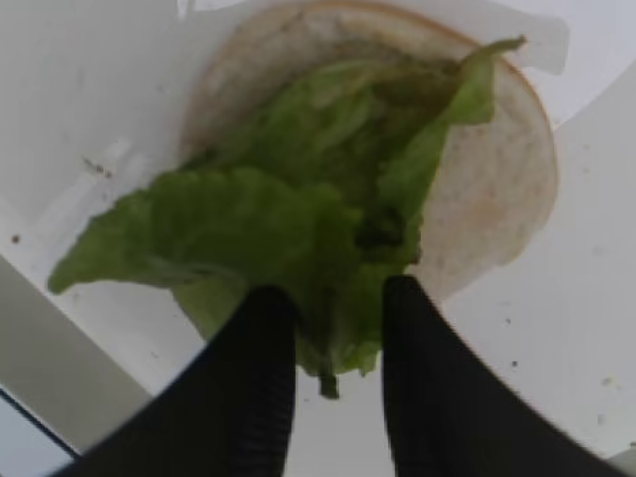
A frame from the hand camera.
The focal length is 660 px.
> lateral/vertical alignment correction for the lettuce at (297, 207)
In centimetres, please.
Left 0.7 centimetres, then up 2.4 centimetres.
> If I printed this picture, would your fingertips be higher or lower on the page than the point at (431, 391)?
Higher.
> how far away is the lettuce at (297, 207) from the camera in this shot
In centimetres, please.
Approximately 11.1 centimetres.
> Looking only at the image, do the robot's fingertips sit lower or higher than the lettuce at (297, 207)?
Lower.
